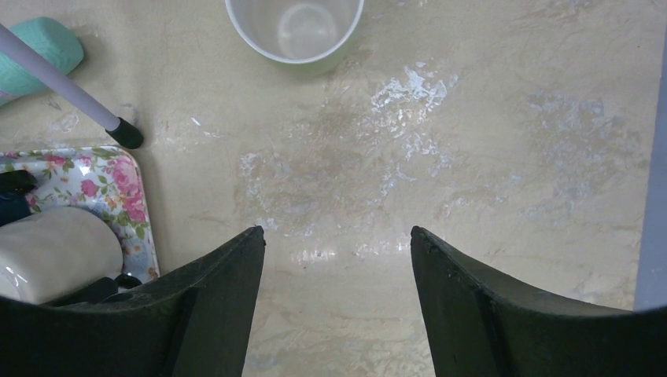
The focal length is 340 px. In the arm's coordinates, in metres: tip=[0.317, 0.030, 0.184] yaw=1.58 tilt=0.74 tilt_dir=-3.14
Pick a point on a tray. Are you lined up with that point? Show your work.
Tray: at (89, 177)
Going straight down, the gripper lands at: (336, 207)
Error right in the picture ~ -0.224 m
Error up in the picture ~ 0.028 m
Picture right, in the arm's axes = (cos(yaw), sin(yaw)) = (cos(1.58), sin(1.58)) = (-0.009, 1.000)
Picture up, in the arm's axes = (-sin(yaw), cos(yaw)) = (-1.000, -0.009)
Move = error right * picture right + error up * picture up = -0.224 * (-0.009, 1.000) + 0.028 * (-1.000, -0.009) = (-0.026, -0.224) m
Target = tip + move = (0.317, 0.030) + (-0.026, -0.224) = (0.291, -0.194) m
Distance to move = sqrt((-0.026)**2 + (-0.224)**2) = 0.226 m
Lined up (within 0.02 m)? 0.226 >= 0.02, so no
